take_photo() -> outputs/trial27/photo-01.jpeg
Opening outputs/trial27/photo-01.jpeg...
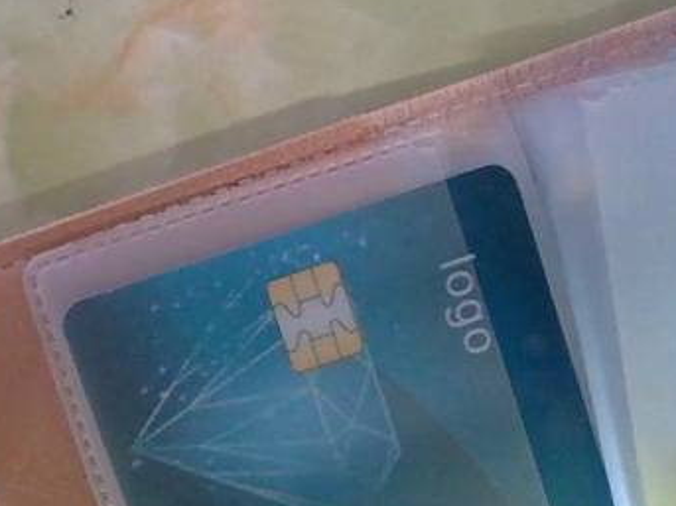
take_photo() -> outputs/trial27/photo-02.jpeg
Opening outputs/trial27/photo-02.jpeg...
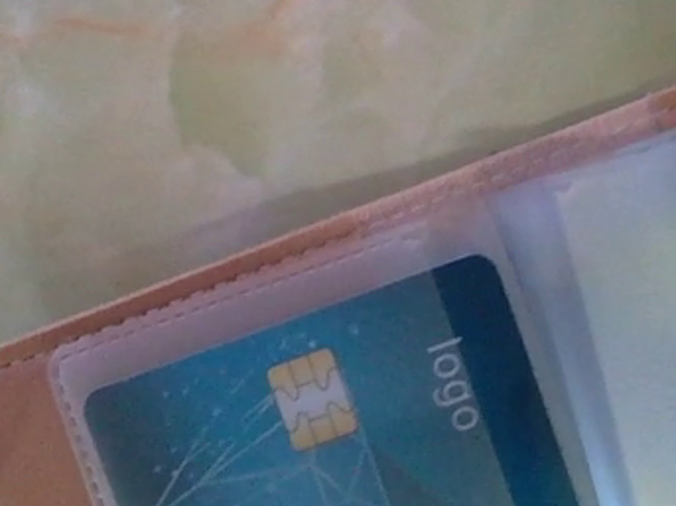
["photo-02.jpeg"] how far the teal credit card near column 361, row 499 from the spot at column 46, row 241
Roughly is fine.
approximately 54 millimetres

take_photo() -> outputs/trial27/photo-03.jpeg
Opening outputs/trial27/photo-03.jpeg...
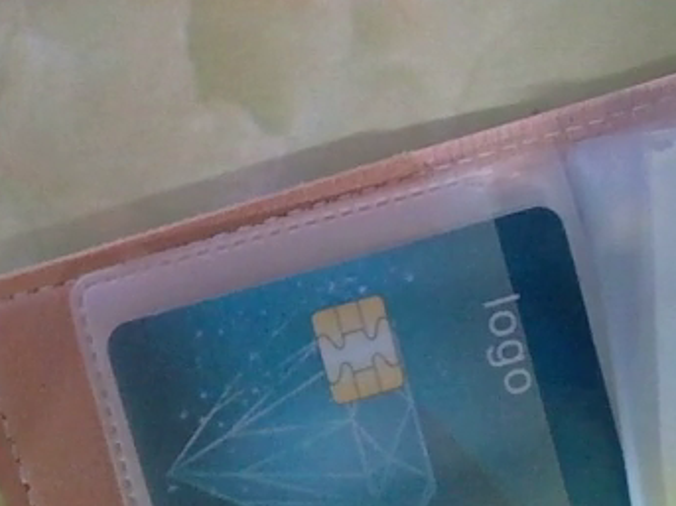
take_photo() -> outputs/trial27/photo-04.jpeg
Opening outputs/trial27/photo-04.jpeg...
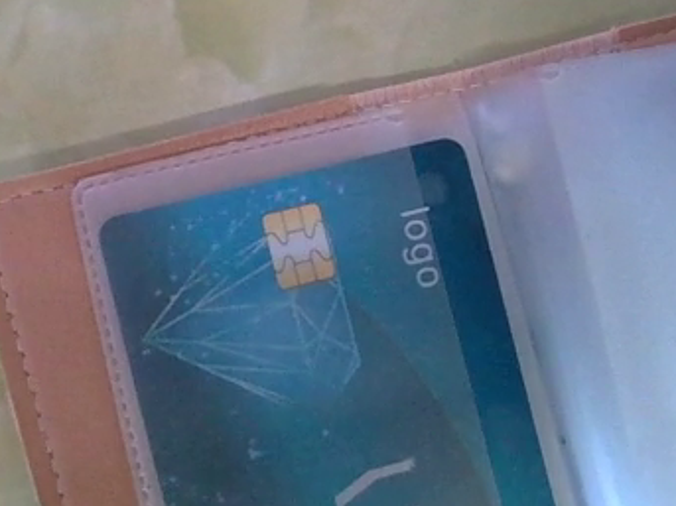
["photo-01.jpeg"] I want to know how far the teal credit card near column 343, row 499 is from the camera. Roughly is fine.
approximately 90 millimetres

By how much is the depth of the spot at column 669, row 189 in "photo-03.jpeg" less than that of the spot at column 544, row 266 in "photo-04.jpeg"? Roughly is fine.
24 millimetres

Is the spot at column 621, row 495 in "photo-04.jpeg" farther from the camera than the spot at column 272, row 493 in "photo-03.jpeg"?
yes

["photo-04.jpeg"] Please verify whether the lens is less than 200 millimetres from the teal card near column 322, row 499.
yes

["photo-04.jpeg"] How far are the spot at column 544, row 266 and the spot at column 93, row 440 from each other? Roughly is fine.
approximately 73 millimetres

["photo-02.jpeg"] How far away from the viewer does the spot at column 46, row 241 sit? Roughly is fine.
approximately 104 millimetres

